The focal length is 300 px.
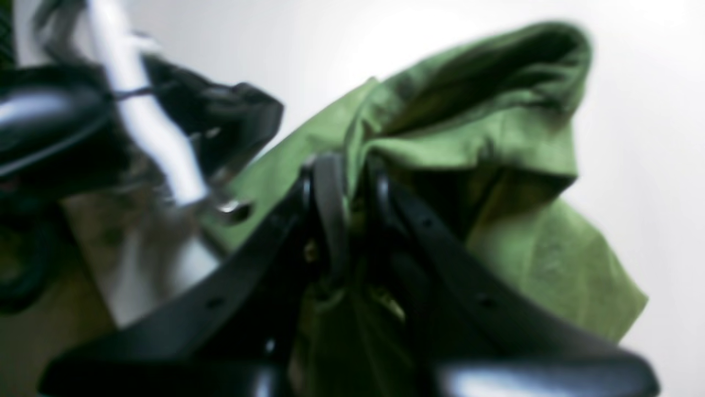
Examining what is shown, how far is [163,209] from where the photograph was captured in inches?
7.86

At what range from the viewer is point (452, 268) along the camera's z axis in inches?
2.61

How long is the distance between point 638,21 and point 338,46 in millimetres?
250

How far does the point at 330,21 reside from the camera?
0.23 metres

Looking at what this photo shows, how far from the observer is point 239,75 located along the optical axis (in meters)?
0.22

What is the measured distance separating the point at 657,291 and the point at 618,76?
0.527 ft

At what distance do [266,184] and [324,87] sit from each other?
0.285ft

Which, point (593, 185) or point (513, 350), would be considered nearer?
point (513, 350)

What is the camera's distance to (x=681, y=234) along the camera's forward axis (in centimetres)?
20.8

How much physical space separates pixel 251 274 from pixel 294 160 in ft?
0.44

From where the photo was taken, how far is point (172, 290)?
18.9cm

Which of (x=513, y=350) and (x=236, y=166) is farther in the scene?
(x=236, y=166)

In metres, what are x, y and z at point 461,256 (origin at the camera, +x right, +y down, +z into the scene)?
(0.025, 0.013, 0.070)

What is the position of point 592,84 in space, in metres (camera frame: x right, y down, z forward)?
(0.183, -0.088, 0.229)

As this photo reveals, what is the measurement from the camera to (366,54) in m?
0.23

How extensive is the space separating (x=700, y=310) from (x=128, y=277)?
0.38m

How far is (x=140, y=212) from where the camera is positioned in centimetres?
19.9

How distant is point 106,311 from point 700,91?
0.46 meters

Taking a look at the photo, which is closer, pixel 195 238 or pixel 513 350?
pixel 513 350

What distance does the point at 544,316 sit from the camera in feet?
0.17

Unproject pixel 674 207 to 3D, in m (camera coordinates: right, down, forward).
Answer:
(0.230, 0.006, 0.212)
